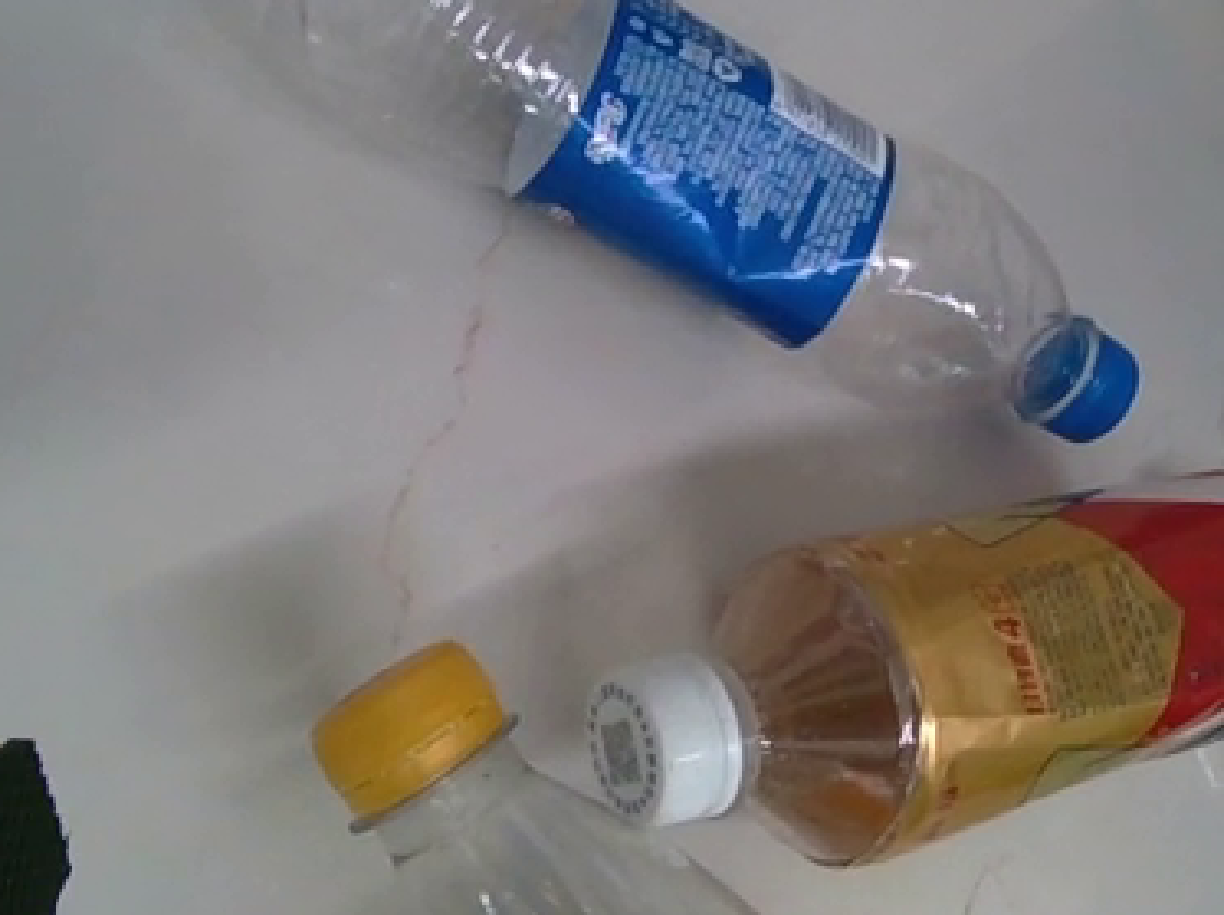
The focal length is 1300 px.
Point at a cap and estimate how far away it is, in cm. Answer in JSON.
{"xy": [664, 719], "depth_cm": 23.1}
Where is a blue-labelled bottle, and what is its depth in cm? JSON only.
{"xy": [457, 24], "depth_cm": 26.5}
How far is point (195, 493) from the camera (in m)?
0.247
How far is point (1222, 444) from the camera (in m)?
0.417
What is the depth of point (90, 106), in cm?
26.4
